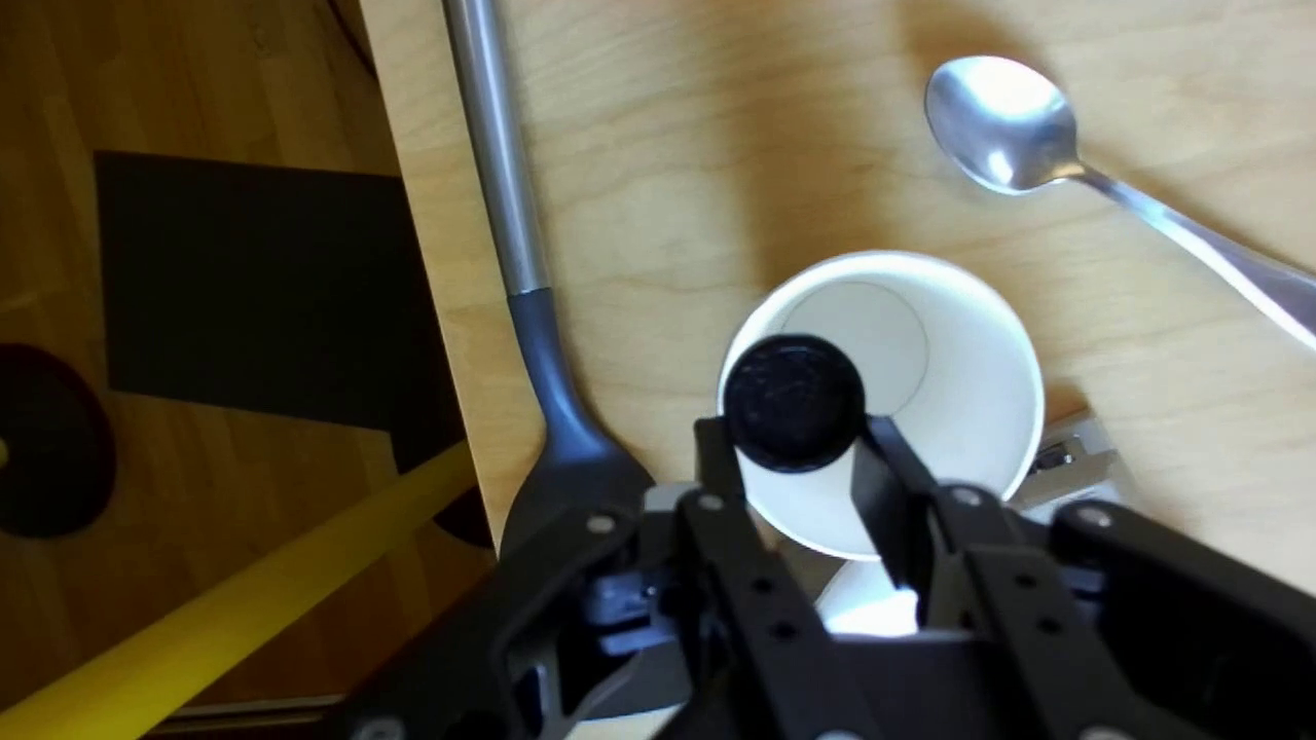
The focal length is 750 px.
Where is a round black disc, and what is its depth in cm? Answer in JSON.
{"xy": [57, 443], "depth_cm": 133.2}
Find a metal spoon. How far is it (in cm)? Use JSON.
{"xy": [1002, 124], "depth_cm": 27.6}
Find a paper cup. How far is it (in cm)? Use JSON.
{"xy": [980, 366], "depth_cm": 23.7}
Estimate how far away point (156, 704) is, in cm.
48.4
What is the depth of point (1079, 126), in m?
0.28
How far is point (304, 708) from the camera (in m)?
1.29
